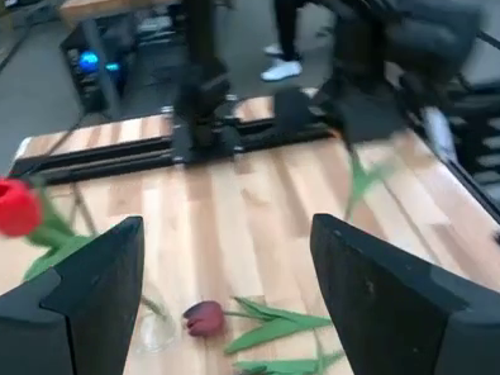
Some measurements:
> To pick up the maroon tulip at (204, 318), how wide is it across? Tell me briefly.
Width-wise, the maroon tulip at (204, 318) comes in at 4.9 cm.
